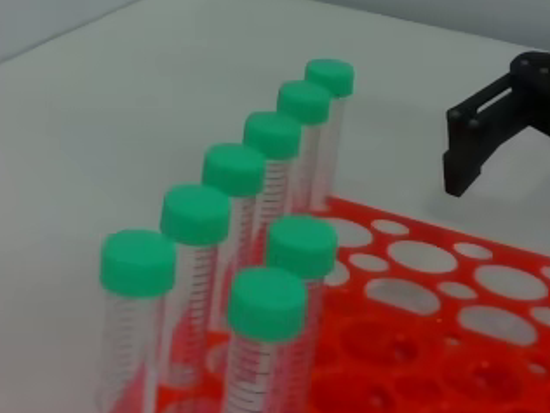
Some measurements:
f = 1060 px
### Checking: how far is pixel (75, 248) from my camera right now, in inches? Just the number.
20.4

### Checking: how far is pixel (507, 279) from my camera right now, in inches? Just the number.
21.5

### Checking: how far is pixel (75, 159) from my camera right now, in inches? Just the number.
23.8

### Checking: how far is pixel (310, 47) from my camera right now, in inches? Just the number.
33.0

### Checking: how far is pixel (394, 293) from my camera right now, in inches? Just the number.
17.1

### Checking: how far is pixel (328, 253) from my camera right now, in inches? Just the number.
12.2

